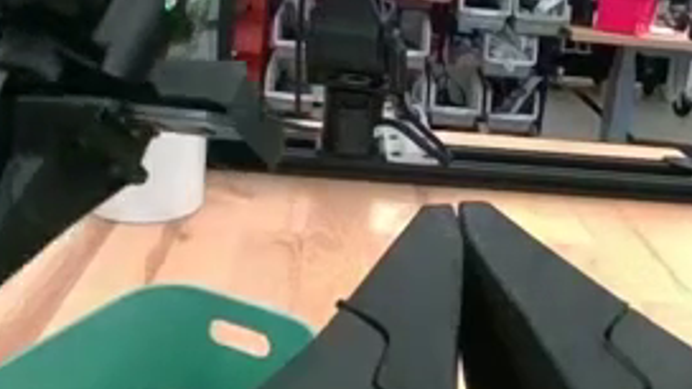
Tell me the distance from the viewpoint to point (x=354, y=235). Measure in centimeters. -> 65.1cm.
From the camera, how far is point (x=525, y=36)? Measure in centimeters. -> 227.7cm.
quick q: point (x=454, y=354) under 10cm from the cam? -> Yep.
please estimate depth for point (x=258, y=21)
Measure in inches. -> 104.1in.
